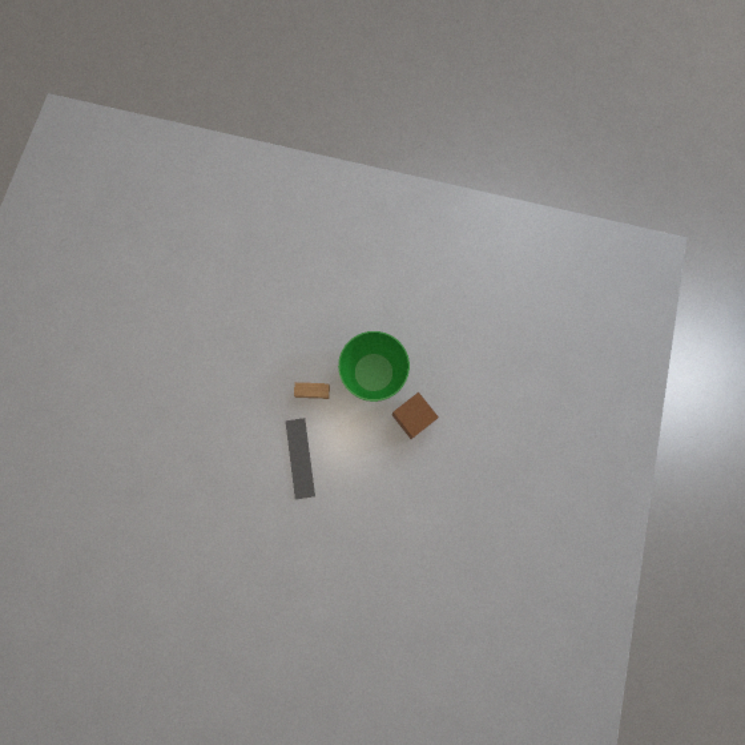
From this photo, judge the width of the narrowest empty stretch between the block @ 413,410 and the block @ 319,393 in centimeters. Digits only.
10.0
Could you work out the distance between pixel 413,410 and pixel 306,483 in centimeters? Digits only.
19.4
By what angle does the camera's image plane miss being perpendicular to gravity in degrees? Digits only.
11
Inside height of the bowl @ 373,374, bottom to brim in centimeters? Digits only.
5.2
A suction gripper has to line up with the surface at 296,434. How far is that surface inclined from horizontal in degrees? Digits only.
0
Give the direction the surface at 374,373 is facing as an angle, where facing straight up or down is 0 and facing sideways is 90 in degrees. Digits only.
0
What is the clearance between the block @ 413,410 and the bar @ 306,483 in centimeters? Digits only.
13.3
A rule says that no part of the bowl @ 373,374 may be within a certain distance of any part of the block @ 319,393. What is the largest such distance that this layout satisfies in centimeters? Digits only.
2.5
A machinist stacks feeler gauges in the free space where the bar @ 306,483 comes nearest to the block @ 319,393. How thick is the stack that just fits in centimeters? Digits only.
3.1
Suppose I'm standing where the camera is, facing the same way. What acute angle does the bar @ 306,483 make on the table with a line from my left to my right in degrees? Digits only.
81
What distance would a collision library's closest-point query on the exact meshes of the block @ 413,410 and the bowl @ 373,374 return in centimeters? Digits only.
1.8
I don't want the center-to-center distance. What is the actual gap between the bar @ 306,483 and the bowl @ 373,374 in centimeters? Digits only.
8.3
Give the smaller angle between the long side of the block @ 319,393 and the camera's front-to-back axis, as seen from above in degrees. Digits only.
89
